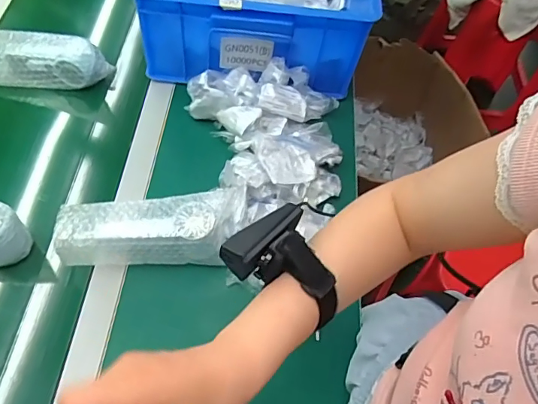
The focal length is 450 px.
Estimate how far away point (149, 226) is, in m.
0.53
